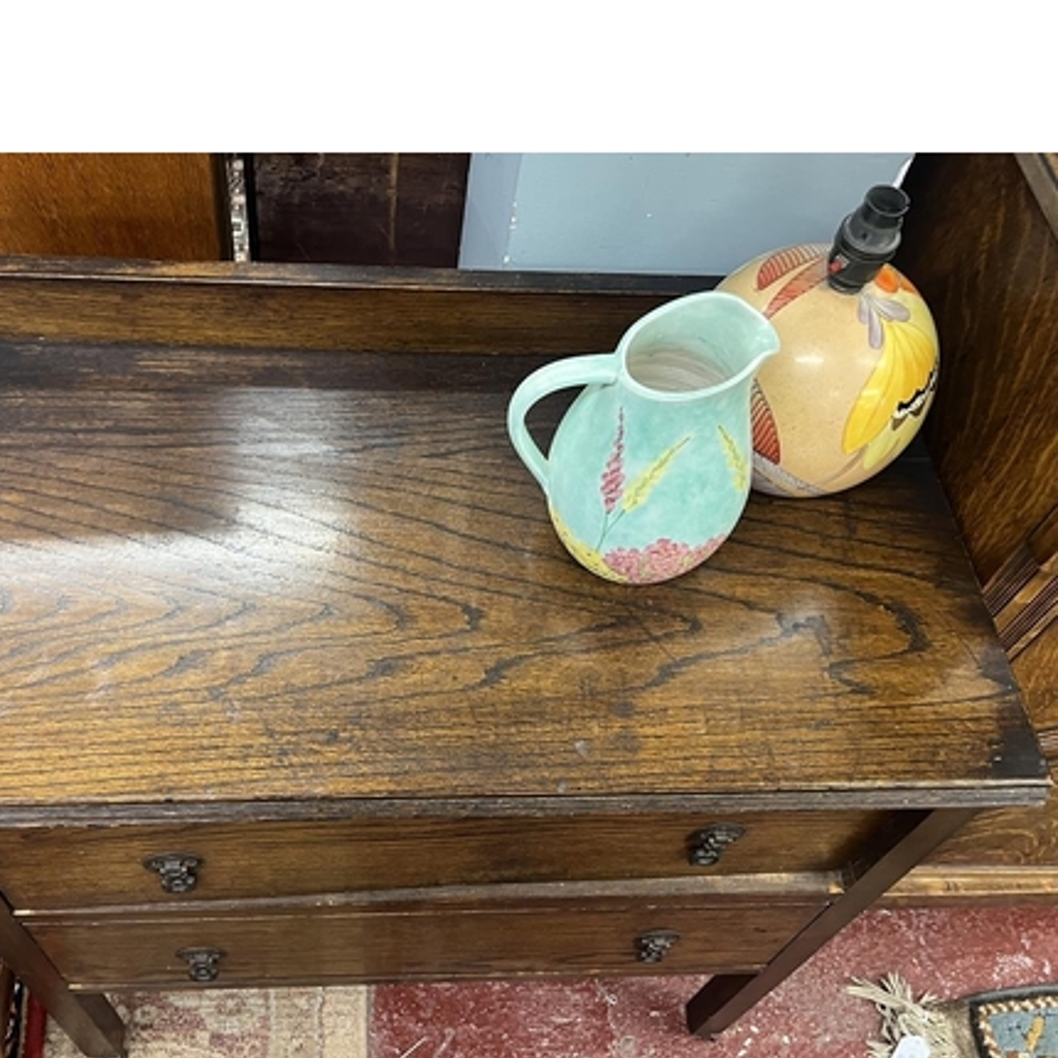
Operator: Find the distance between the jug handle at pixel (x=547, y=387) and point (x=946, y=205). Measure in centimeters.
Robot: Roughly 35.0 centimeters.
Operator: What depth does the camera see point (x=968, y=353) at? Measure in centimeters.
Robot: Roughly 123.9 centimeters.
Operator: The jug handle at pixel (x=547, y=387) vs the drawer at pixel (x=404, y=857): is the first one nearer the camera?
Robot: Yep.
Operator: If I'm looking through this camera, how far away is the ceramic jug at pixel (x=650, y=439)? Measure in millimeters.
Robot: Roughly 1114 millimeters.
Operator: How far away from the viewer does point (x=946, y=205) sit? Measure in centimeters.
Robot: Roughly 124.7 centimeters.
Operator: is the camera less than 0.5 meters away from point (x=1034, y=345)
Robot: Nope.
